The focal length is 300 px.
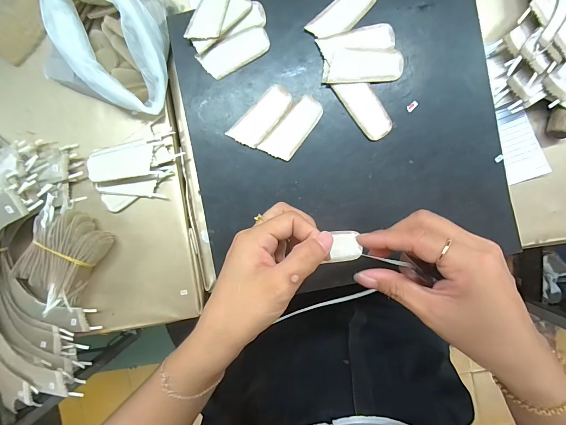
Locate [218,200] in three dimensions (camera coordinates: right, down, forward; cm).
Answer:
(-6.7, -1.3, 31.2)

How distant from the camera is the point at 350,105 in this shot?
29.9cm

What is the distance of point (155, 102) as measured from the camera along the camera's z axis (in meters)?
0.32

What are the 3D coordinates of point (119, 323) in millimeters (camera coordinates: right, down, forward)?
(-181, 123, 336)

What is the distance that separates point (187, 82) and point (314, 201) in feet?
0.58

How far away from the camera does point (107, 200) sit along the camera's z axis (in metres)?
0.33

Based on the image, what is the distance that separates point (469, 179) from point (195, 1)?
0.33m

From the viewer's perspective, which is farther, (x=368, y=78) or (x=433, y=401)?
(x=433, y=401)

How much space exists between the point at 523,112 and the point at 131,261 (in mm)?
444

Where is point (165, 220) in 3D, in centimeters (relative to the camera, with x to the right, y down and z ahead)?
(-12.8, 0.9, 33.1)

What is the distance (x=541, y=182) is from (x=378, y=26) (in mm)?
232

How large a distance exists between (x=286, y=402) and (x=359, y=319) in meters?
0.14

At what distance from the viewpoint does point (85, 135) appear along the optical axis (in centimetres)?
33.8

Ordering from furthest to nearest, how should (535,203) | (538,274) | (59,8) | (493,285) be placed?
1. (538,274)
2. (535,203)
3. (59,8)
4. (493,285)

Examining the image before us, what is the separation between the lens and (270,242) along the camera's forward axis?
224 millimetres

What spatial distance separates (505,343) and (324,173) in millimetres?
195

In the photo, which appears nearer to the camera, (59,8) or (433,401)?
(59,8)

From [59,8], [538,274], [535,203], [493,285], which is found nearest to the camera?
[493,285]

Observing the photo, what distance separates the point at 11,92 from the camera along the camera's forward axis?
335 millimetres

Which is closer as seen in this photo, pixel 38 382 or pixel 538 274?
pixel 38 382

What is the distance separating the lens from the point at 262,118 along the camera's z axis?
1.005 ft

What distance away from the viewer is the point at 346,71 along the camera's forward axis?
0.29m

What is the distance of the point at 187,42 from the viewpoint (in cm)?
30.4
